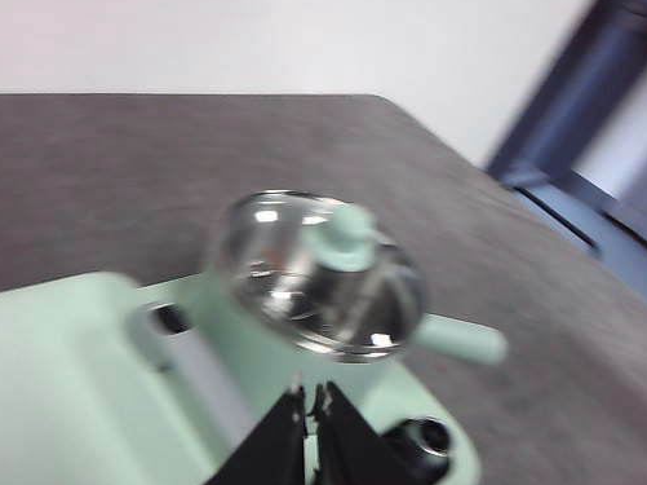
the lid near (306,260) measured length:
15.2 centimeters.
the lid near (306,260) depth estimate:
41.7 centimeters.
